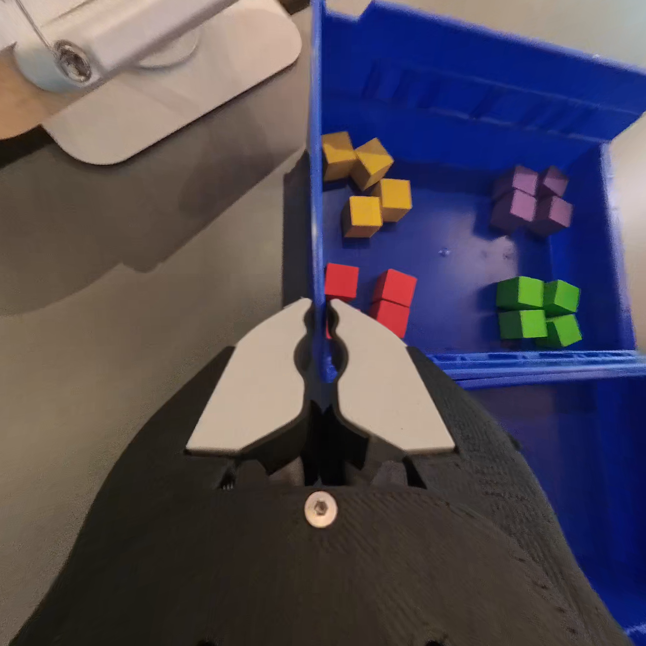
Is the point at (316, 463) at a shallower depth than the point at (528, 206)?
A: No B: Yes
B
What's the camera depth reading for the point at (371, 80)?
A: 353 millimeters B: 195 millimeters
B
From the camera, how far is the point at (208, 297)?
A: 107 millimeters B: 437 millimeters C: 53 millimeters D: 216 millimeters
D
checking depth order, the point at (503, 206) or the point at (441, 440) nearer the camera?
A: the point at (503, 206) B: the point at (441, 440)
B
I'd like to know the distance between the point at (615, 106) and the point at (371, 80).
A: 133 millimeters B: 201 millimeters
B
